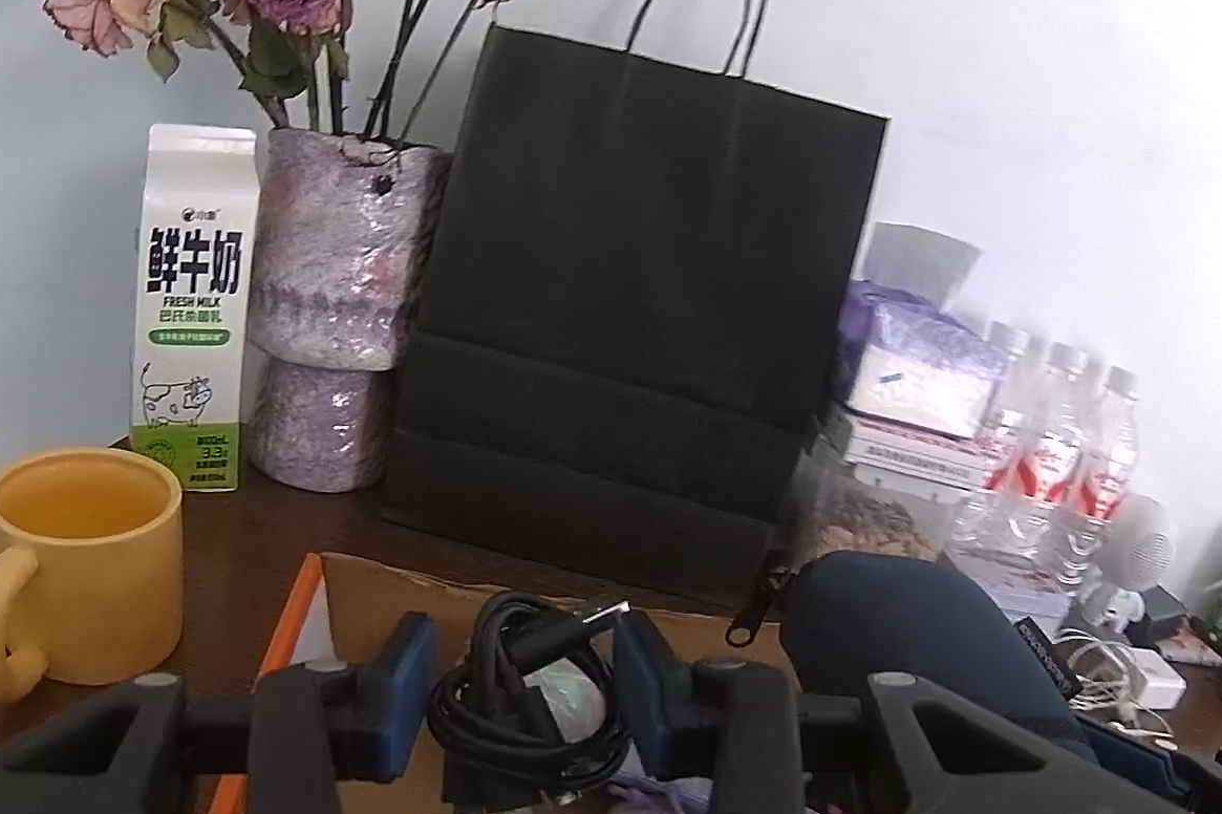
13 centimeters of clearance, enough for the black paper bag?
No
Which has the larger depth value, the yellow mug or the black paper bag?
The black paper bag
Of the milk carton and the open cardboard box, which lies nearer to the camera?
The open cardboard box
